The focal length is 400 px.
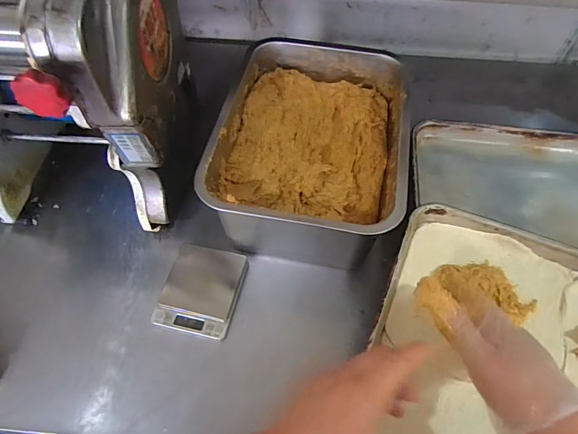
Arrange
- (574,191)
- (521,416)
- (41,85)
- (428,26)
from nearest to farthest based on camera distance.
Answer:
(521,416) < (41,85) < (574,191) < (428,26)

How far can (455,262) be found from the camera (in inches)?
19.05

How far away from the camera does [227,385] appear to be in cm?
51.6

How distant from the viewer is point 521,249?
1.608ft

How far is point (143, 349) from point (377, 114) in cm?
49.6

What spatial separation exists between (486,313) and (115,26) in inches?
16.62

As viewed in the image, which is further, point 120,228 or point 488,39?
point 488,39

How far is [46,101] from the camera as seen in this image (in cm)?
34.8

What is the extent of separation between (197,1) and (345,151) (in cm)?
51.5

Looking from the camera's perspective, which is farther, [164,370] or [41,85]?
[164,370]

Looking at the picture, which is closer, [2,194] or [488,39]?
[2,194]

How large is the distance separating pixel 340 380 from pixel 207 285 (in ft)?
1.103

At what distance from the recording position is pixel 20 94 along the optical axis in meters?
0.344

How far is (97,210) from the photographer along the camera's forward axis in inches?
26.23

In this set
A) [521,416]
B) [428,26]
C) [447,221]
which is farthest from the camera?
[428,26]

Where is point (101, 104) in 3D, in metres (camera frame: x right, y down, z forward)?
(-0.187, -0.112, 0.397)

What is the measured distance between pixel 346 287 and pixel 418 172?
0.197m

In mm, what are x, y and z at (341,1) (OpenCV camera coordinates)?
(113, -459, 852)

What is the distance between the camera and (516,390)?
252 millimetres

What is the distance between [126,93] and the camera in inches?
15.83

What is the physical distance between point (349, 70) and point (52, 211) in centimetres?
54.6

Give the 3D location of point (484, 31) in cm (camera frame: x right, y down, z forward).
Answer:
(42.5, -40.3, 86.8)

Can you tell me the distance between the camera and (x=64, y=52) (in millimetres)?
348
